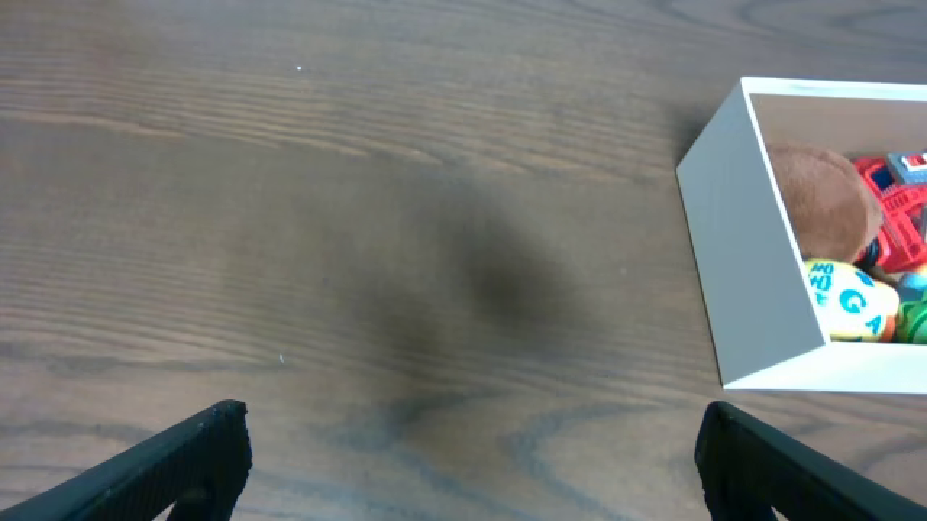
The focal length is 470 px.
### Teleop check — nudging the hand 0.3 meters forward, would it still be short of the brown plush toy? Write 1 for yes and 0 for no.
0

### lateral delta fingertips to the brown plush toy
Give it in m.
right 0.227

